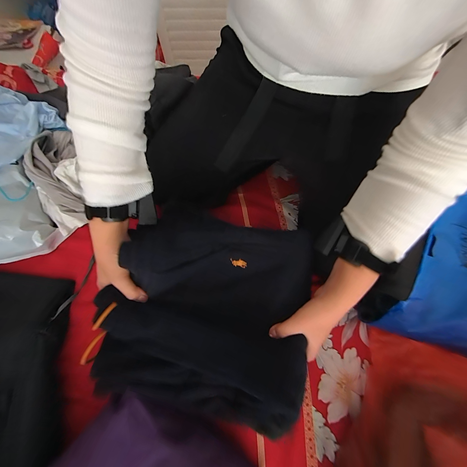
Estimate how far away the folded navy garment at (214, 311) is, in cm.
32.0
